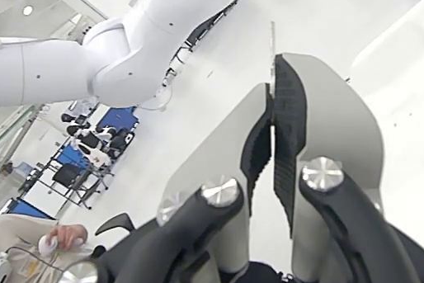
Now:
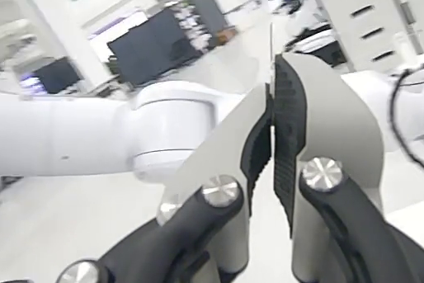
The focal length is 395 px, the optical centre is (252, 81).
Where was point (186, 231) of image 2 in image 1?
on the gripper
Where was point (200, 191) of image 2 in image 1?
on the gripper
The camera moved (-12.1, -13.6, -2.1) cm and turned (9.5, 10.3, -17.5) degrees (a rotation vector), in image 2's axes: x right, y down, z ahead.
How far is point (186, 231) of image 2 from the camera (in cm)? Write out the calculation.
Same point in image 1: it moves with the camera, so can't triangulate
Depth by eye ≈ 7.6 cm
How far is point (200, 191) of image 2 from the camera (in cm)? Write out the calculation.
Same point in image 1: it moves with the camera, so can't triangulate
Depth by eye ≈ 8.6 cm
